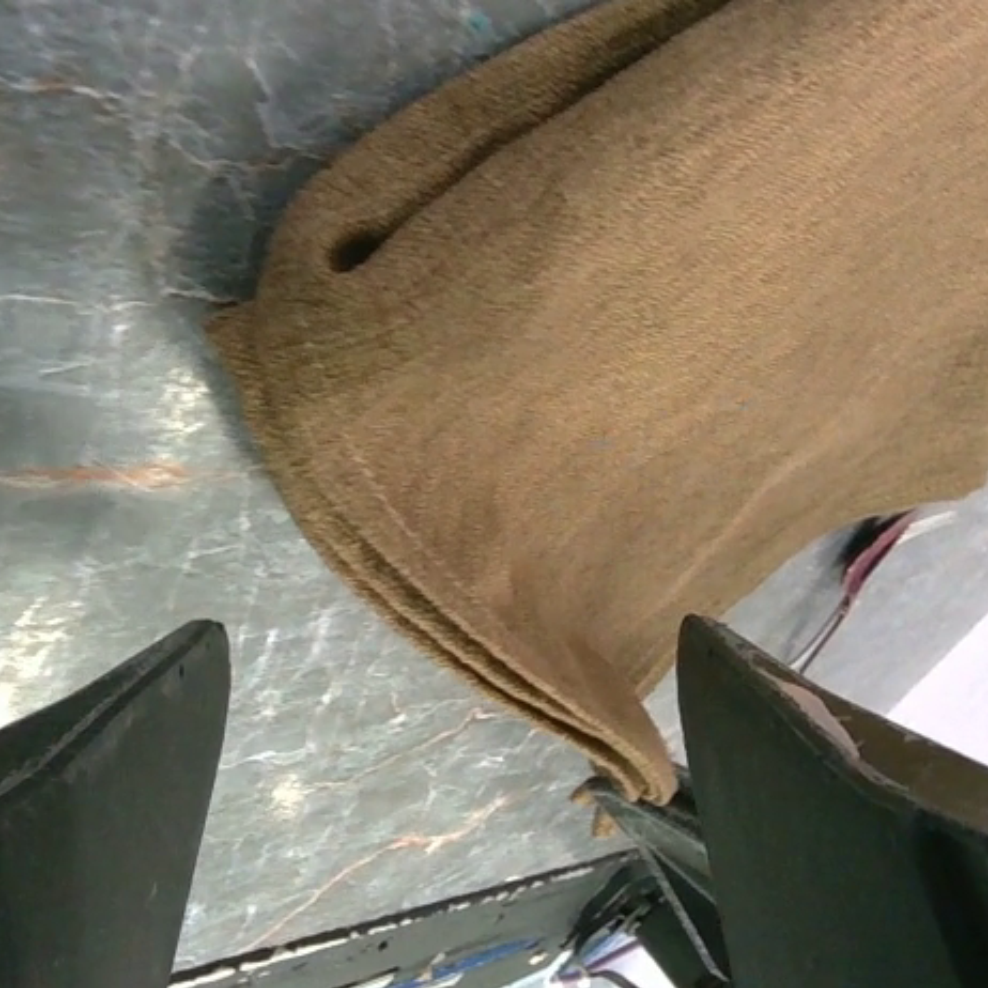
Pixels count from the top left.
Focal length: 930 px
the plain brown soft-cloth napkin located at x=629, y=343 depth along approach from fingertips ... 6.4 cm
